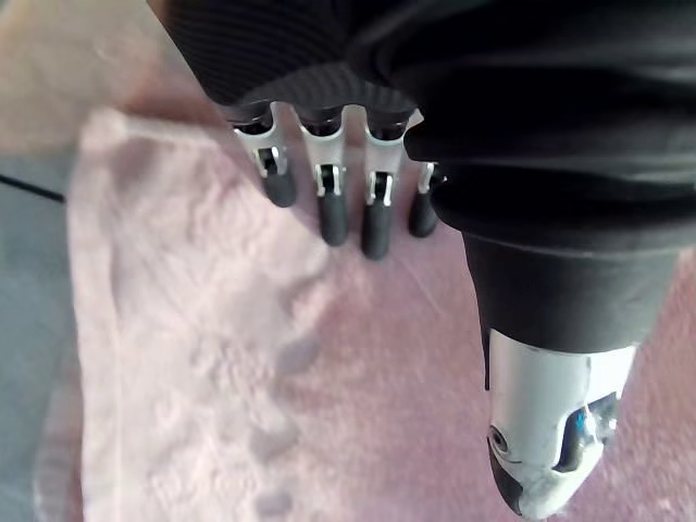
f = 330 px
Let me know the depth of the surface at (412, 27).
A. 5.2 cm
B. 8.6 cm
A

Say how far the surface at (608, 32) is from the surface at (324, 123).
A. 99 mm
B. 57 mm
A

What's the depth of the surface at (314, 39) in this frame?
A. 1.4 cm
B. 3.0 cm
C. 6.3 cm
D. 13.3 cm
C

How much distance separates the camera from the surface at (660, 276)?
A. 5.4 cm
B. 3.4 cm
A

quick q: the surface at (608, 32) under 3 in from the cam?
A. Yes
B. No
A

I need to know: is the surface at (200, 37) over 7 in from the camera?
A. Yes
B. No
B

